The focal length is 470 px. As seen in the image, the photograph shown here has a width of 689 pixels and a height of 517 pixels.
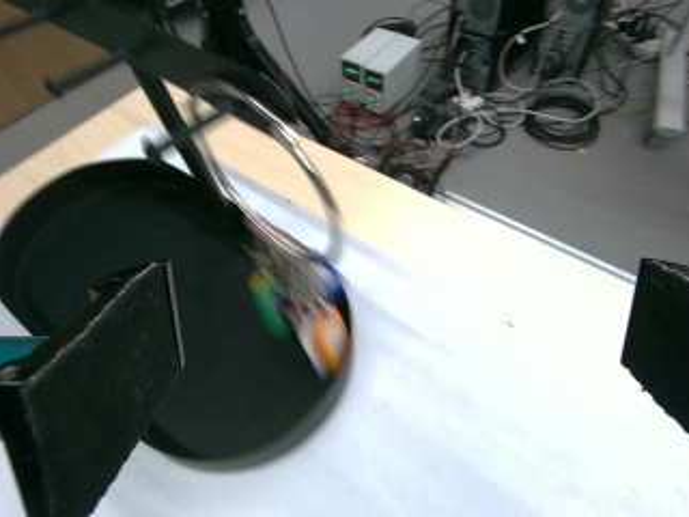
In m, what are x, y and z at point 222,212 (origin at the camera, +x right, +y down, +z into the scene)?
(-0.089, -0.034, 0.345)

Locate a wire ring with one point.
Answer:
(265, 162)

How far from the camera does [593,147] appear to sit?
1.31 m

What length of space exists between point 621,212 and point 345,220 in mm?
1051

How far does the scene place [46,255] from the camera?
373mm

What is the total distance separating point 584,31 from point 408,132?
1.902 feet

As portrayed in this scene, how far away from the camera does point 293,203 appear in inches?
15.33

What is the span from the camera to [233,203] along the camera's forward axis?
337 mm

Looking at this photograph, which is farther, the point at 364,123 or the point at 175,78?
the point at 364,123

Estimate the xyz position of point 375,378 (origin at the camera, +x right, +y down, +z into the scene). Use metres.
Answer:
(0.020, 0.075, 0.294)

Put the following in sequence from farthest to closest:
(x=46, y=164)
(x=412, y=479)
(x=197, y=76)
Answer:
(x=46, y=164) > (x=412, y=479) > (x=197, y=76)

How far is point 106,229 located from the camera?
15.07 inches

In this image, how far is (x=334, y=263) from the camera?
13.65 inches

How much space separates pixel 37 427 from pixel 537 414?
27.2 cm

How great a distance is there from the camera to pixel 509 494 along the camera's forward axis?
249 mm

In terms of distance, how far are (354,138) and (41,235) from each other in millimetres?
1116

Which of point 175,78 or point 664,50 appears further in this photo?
point 664,50

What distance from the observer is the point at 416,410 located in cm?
27.9
